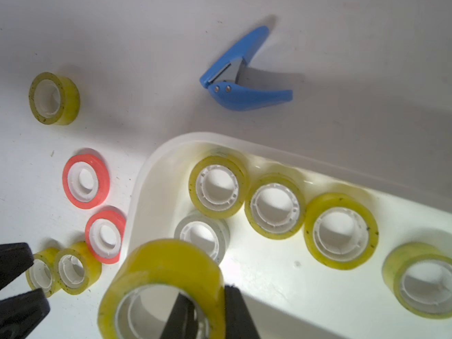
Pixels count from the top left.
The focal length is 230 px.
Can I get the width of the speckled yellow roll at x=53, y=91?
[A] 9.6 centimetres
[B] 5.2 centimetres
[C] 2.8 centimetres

[B]

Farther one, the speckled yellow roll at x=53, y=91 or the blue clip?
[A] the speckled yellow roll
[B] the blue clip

[A]

